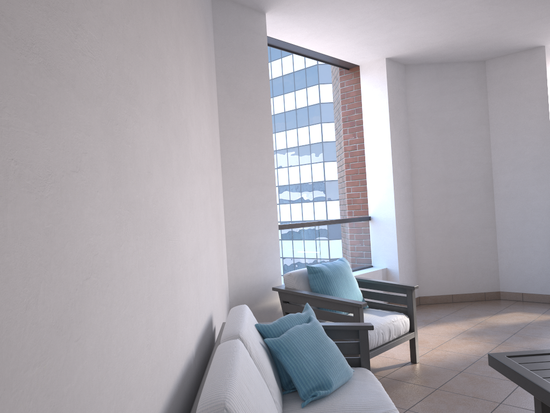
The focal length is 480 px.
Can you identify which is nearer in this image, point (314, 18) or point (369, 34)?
point (314, 18)

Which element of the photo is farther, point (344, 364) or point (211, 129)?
point (211, 129)

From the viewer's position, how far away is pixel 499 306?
539cm

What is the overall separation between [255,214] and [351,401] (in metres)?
2.02

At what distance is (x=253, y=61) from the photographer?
3887mm

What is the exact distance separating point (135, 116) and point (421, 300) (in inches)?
206

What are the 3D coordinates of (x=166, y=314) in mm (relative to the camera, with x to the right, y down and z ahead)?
(-310, 308, 1364)

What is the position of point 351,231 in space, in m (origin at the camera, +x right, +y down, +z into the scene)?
(0.87, 0.28, 5.38)

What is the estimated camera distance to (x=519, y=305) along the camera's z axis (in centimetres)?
538

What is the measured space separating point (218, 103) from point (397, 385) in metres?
2.39

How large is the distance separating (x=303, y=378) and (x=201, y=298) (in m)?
0.56

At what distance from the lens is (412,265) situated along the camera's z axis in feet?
18.5

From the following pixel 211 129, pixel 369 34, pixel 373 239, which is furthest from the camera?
pixel 373 239

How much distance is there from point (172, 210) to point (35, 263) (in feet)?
3.10

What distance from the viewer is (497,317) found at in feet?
16.2

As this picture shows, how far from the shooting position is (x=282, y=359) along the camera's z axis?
2096 mm

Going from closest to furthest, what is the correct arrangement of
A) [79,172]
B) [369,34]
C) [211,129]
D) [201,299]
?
1. [79,172]
2. [201,299]
3. [211,129]
4. [369,34]

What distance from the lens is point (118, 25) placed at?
1.05m

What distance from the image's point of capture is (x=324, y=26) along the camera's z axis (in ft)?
14.4

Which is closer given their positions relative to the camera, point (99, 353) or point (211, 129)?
point (99, 353)

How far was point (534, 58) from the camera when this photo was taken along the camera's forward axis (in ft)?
17.8

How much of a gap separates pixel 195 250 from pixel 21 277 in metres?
1.45

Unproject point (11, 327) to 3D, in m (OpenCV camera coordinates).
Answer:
(-0.30, 0.14, 0.54)
